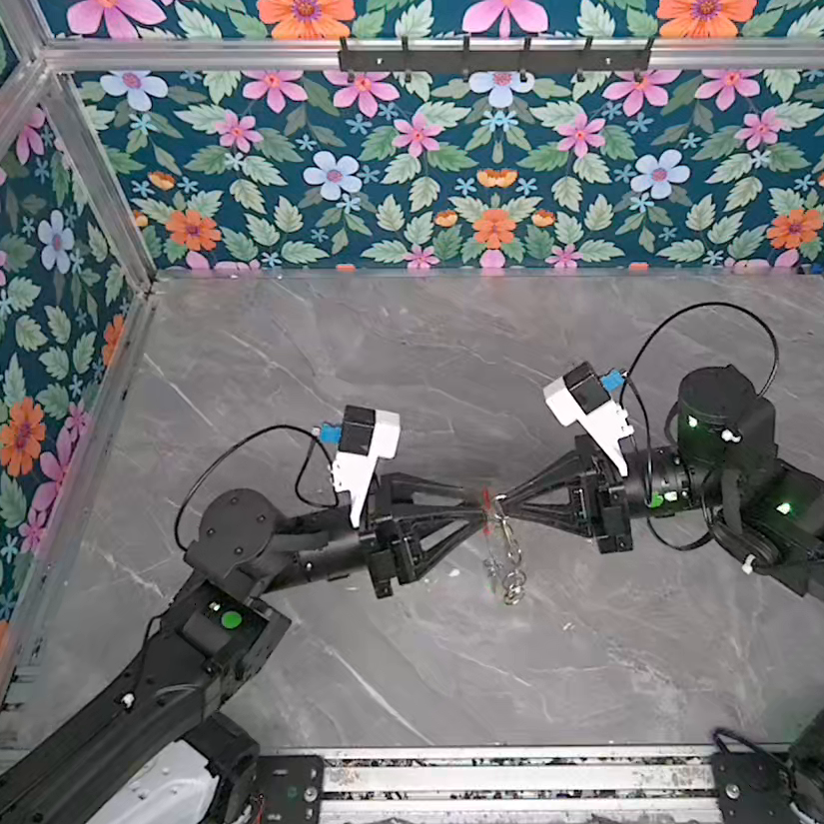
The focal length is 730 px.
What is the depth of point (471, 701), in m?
0.817
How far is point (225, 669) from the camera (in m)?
0.562
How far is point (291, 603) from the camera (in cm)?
89.0
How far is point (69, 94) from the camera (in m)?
0.992
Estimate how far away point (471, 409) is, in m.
1.068
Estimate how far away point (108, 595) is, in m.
0.895
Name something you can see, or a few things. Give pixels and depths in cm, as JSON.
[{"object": "black hook rail", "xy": [587, 59], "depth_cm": 93.8}, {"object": "aluminium base rail", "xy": [440, 793], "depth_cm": 76.8}]
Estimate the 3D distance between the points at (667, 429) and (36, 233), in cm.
86.0
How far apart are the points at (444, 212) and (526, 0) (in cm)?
35.6
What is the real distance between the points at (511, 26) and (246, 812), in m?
0.944
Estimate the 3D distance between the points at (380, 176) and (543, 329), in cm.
34.9
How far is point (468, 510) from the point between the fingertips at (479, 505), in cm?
2.3
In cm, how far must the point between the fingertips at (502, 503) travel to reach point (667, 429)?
15.5
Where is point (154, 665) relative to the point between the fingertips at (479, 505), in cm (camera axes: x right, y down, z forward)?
-24.3, 9.7, -9.1
